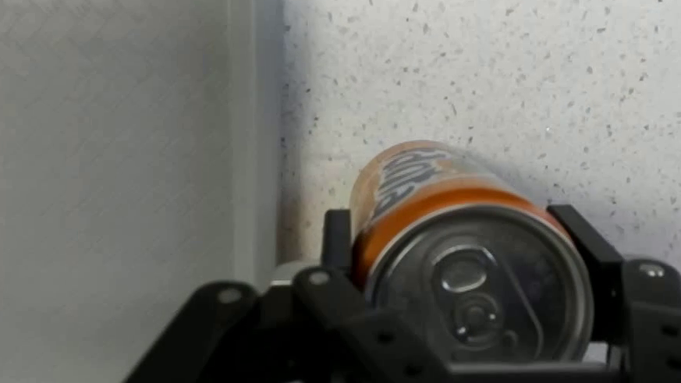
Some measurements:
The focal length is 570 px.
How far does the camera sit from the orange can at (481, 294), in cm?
Approximately 14.0 cm

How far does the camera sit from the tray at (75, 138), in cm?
Approximately 23.0 cm

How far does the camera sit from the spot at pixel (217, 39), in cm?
Approximately 22.1 cm

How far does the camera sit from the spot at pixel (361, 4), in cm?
Approximately 21.9 cm

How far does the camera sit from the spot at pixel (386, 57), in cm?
Approximately 22.4 cm

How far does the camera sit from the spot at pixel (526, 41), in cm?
Approximately 22.2 cm

